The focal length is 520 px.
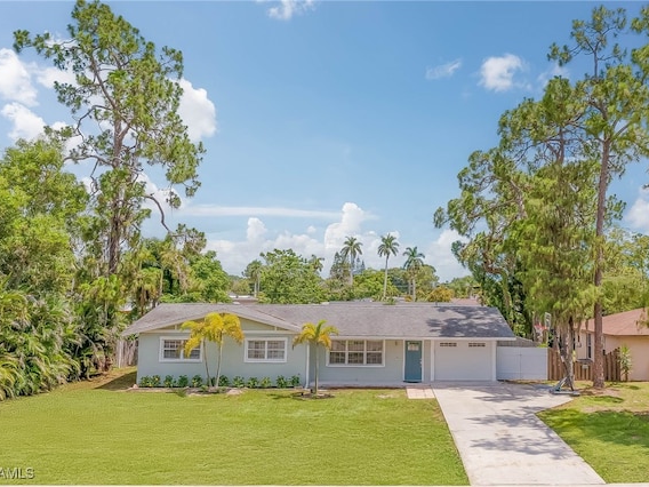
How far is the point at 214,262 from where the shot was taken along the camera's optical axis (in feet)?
140

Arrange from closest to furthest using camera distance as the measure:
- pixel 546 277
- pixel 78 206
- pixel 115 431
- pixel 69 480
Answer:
pixel 69 480 < pixel 115 431 < pixel 546 277 < pixel 78 206

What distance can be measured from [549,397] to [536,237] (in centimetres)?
573

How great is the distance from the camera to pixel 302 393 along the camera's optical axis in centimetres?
1915

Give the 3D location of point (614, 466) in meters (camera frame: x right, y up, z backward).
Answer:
(5.81, -4.48, -10.51)

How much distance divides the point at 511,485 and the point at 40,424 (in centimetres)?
1219

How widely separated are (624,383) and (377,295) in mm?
49767

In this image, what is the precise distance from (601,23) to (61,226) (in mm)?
23321

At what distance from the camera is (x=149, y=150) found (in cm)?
2566

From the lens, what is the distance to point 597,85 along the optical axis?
2029 cm

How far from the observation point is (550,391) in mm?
19603

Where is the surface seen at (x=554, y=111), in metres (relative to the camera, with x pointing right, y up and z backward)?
(9.17, 5.25, -20.86)

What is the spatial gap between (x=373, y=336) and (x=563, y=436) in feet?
30.5

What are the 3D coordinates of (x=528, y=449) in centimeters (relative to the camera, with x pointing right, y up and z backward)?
(465, -470, -1193)

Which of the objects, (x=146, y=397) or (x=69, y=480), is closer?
(x=69, y=480)

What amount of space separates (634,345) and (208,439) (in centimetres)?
1890

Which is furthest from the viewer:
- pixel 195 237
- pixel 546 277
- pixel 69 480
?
pixel 195 237

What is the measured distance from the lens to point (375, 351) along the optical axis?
2215 cm

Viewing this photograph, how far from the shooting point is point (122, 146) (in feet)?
85.4

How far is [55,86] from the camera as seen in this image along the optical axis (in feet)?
84.3

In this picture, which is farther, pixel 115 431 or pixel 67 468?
pixel 115 431

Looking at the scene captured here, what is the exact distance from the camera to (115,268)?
2564 centimetres

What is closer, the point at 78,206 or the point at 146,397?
the point at 146,397
